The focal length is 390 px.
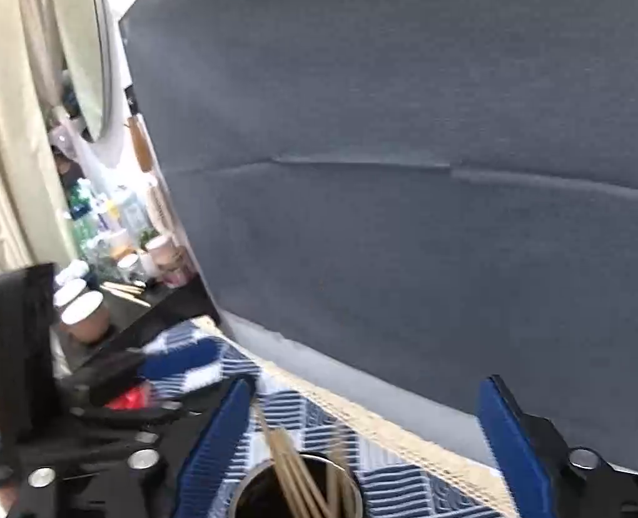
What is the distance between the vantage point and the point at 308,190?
1.345ft

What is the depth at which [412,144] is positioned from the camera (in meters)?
0.29

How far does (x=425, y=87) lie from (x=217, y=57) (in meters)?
0.28

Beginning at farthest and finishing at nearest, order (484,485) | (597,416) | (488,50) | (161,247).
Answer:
1. (161,247)
2. (484,485)
3. (597,416)
4. (488,50)

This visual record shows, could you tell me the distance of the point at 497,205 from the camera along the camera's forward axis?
265mm

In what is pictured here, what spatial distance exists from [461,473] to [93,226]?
44.69 inches

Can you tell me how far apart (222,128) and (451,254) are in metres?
0.32

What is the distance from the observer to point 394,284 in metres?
0.39

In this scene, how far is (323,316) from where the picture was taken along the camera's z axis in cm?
52.8

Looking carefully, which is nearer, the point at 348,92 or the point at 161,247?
the point at 348,92

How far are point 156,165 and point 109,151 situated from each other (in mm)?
323

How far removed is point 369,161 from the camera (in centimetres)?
33.2

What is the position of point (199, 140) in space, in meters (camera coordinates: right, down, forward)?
(-0.175, -0.172, 0.522)

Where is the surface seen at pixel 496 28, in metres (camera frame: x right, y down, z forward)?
(0.111, -0.155, 0.200)

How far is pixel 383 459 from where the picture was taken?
411mm

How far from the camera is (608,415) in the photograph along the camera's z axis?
0.878ft

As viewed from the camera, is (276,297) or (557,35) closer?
(557,35)

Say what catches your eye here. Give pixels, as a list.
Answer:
- round mirror (79, 37)
